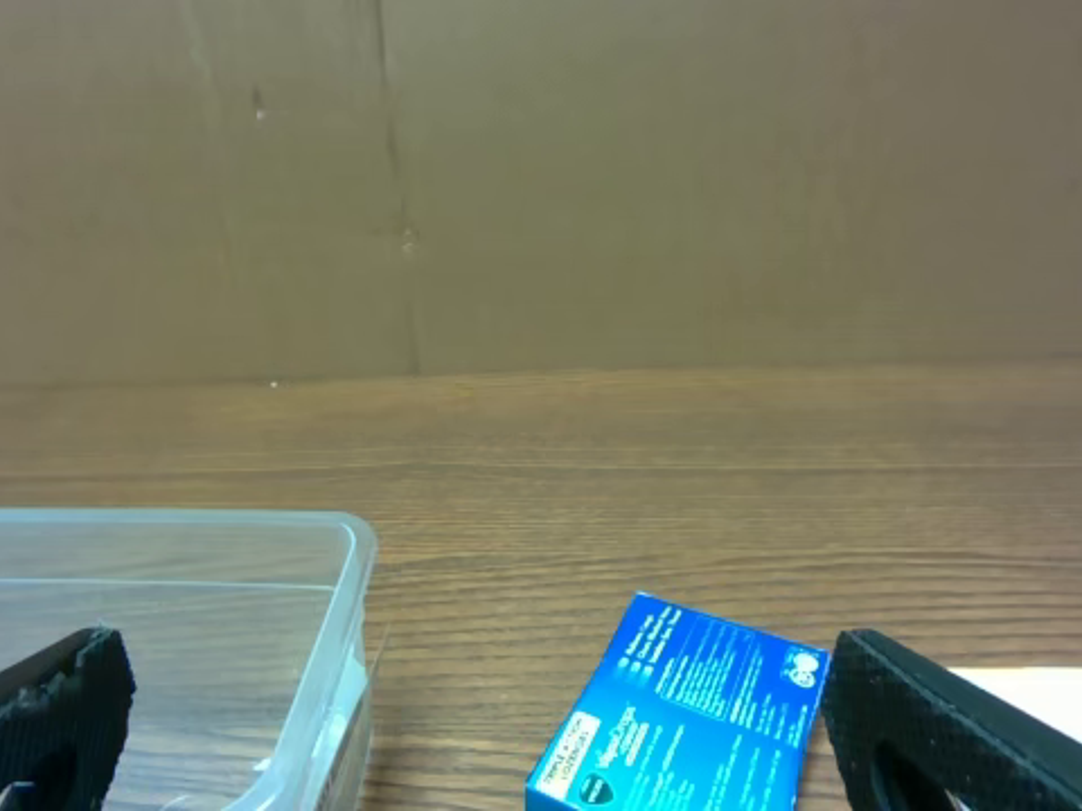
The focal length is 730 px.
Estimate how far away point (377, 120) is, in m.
0.550
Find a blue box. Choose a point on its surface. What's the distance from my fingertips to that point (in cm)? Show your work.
Where the fingertips would meet: pixel (465, 671), depth ≈ 9.5 cm
Blue box: pixel (681, 740), depth ≈ 25.9 cm
Forward = object depth - fingertip depth = 25.9 - 9.5 = 16.4 cm
Right of the fingertips ≈ 7.7 cm
Down from the fingertips ≈ 8.5 cm
Straight-line distance = sqrt(forward^2 + right^2 + down^2) = sqrt(16.4^2 + 7.7^2 + 8.5^2) = 20.0 cm
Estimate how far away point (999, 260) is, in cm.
55.6
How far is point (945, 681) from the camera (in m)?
0.075
